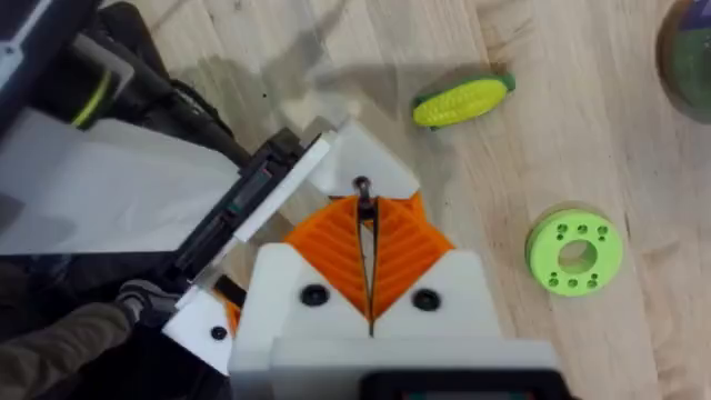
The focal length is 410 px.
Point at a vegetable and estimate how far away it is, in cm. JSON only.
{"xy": [461, 102], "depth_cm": 35.6}
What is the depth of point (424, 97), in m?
0.370
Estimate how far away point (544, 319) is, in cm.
44.1
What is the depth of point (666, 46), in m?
0.358
